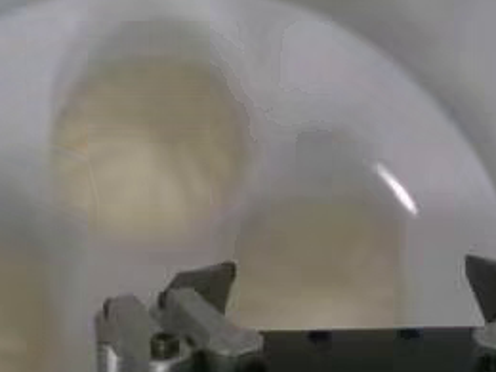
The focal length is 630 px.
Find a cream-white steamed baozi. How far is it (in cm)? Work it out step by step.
Pixel: (151, 128)
Endpoints: (54, 149), (245, 149)
Apparent size = 245 - 54 = 191 px
Actual size: about 8.4 cm
Depth = focal length * actual size / apparent size = 630 * 8.4 / 191 = 27.7 cm
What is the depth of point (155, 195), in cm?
28.8
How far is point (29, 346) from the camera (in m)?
0.26
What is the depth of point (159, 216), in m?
0.29
